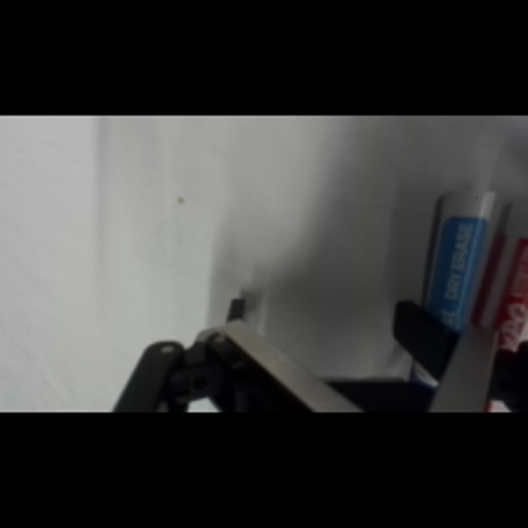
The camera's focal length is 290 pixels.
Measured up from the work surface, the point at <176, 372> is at 7.6 cm.
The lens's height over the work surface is 15.3 cm.
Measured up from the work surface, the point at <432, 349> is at 3.5 cm.
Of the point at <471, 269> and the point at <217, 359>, the point at <471, 269> is lower.
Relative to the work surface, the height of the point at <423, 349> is 3.1 cm.
